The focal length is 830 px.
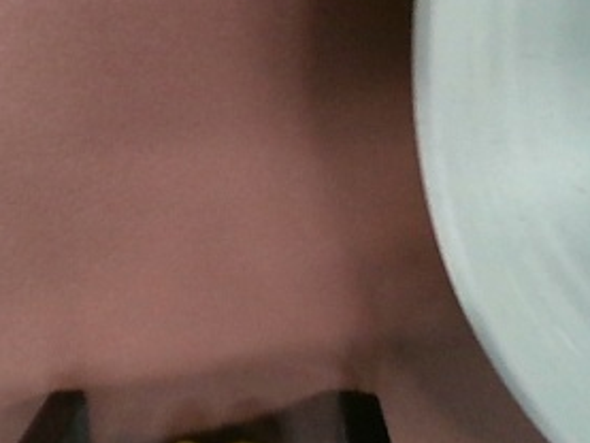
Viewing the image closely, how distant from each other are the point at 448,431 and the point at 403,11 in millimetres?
82

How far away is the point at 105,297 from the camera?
150 mm

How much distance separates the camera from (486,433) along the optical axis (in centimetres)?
16.6

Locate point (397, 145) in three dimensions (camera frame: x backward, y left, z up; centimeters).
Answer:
(-14.4, -1.8, 1.3)

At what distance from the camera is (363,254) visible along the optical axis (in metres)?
0.15

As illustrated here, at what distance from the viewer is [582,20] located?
133 mm

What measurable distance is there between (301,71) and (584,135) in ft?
0.16

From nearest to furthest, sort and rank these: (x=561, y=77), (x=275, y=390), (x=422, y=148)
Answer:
(x=422, y=148) → (x=561, y=77) → (x=275, y=390)

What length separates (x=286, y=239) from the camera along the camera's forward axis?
148mm

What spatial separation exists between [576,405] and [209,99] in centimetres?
7.8

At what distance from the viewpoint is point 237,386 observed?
158 mm

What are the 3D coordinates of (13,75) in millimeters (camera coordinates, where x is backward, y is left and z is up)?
(-135, 47, 24)

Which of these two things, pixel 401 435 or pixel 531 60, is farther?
pixel 401 435

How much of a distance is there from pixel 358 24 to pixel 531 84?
0.099ft

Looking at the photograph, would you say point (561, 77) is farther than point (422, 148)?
Yes

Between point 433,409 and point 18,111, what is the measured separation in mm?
95

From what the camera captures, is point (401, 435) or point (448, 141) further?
point (401, 435)

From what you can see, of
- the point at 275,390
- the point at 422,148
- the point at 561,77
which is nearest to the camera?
the point at 422,148

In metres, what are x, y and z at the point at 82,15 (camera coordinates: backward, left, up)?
(-0.132, 0.035, 0.034)

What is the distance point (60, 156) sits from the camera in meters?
0.14

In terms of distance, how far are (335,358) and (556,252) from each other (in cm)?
4.5

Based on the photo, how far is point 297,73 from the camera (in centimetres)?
13.8

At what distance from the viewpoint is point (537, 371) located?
13.2cm
